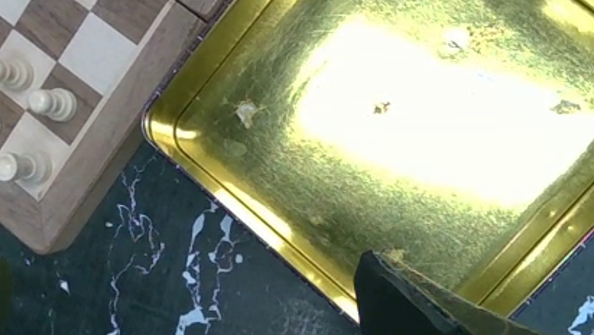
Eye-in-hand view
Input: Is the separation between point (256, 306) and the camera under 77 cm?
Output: Yes.
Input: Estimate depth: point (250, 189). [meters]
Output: 0.313 m from the camera.
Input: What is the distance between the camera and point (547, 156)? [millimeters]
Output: It's roughly 300 mm from the lens.
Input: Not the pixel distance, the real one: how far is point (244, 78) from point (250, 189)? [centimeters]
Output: The distance is about 5.5 cm.
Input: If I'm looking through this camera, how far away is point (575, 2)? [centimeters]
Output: The camera is 29.7 cm from point (575, 2).
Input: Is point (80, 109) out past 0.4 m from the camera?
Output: No.
